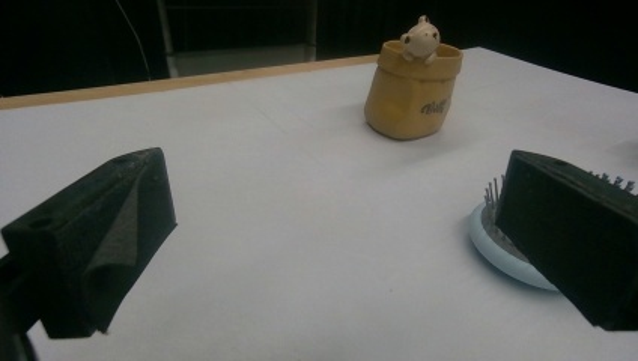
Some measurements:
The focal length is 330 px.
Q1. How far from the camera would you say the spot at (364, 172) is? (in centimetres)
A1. approx. 26.8 centimetres

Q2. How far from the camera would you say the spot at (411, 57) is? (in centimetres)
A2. approx. 27.2 centimetres

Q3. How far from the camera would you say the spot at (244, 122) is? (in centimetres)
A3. approx. 32.9 centimetres

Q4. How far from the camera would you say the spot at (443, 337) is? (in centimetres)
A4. approx. 15.6 centimetres

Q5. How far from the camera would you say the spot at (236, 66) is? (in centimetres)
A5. approx. 173.4 centimetres

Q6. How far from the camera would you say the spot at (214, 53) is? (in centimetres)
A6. approx. 164.5 centimetres

